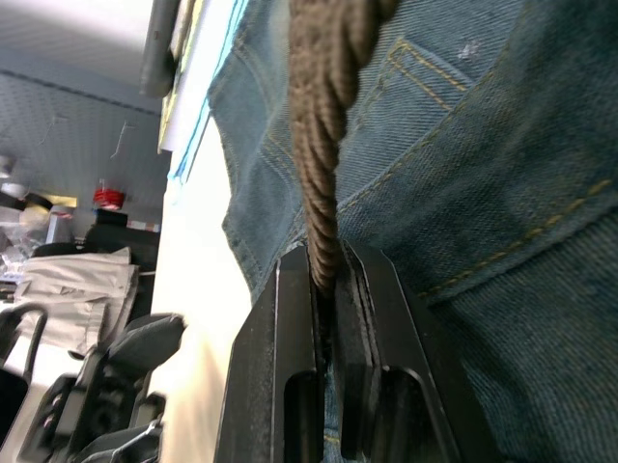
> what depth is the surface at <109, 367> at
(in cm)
Relative to the camera, the surface at <109, 367> sits at a depth of 22.4 centimetres.
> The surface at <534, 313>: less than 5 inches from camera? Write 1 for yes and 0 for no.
1
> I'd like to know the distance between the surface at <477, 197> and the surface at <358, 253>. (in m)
The surface at <477, 197> and the surface at <358, 253> are 0.030 metres apart.
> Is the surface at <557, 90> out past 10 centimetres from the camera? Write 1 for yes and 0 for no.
0
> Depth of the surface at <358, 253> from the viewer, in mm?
Relative to the camera, the surface at <358, 253> sits at a depth of 84 millimetres.
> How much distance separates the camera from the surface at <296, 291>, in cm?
The depth of the surface at <296, 291> is 6.9 centimetres.
